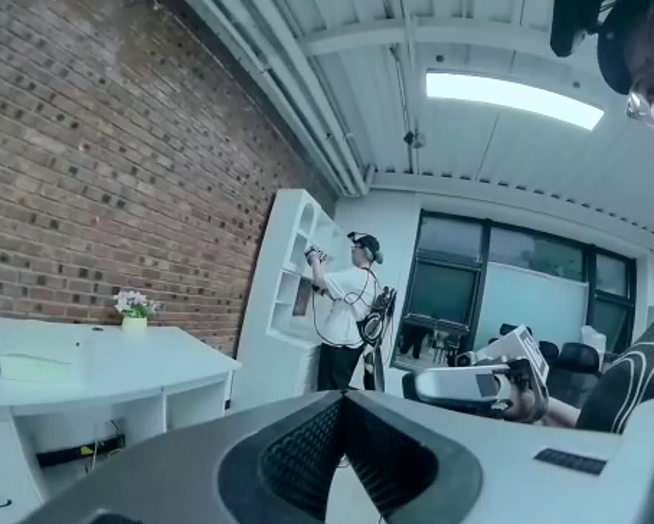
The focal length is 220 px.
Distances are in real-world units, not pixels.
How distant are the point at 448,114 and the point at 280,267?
2.00m

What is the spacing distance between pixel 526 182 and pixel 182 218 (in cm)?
341.0

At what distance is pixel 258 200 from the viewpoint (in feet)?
5.59

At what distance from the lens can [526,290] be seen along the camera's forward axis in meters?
2.14

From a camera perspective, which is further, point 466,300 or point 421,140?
point 466,300

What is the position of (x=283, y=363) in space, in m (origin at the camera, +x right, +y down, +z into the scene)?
(-0.317, 0.706, 1.416)

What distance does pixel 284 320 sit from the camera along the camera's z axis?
1712 millimetres

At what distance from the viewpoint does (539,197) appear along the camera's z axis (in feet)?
6.60

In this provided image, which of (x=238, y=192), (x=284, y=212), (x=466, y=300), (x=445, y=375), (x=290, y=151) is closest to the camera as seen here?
(x=445, y=375)

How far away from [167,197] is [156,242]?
0.25 meters

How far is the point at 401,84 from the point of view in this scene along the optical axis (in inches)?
58.84

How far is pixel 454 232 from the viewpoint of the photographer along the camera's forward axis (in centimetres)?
261.1

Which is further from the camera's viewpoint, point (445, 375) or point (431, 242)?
point (431, 242)

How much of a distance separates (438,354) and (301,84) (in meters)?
3.08

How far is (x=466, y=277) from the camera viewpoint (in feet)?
8.00

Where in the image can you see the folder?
(38, 366)

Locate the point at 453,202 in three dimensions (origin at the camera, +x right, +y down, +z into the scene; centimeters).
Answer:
(158.6, -79.2, 248.2)

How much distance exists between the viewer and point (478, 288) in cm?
233.5
